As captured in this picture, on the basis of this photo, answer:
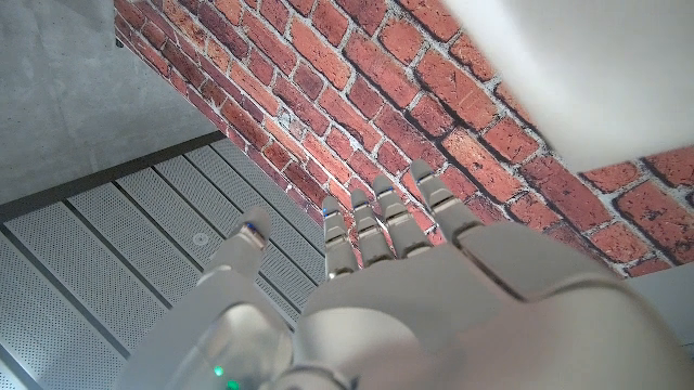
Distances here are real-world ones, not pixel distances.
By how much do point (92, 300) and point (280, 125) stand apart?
1.080 meters

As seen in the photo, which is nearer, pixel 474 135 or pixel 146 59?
pixel 474 135

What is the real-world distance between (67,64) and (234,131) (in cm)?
69.4

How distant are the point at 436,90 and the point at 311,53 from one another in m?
0.310

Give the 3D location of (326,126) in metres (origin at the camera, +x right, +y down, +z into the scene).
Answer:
(-0.041, -0.191, 0.667)

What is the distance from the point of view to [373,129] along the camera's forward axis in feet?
1.995

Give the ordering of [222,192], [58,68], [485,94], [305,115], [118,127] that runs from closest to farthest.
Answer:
1. [485,94]
2. [305,115]
3. [58,68]
4. [118,127]
5. [222,192]

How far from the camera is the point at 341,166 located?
2.329 feet

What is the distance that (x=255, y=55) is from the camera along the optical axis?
0.670 m

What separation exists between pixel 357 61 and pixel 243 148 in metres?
0.496

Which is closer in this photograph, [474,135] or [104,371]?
[474,135]

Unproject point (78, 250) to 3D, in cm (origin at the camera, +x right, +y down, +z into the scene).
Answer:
(-117.0, 20.3, 107.4)

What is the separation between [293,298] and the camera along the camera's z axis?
139.0 centimetres

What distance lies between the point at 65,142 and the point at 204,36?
871mm

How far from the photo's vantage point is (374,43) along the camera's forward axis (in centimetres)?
52.0

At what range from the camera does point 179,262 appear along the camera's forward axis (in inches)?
48.70

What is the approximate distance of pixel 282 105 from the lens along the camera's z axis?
0.707m

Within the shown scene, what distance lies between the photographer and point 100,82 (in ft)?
3.348

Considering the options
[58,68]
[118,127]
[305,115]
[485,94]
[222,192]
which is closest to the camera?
[485,94]

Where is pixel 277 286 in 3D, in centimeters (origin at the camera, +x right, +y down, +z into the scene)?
(-37.2, 45.2, 139.0)

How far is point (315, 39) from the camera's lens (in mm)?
573

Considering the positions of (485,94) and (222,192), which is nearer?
(485,94)

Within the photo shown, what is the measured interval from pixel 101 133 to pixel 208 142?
0.577 metres
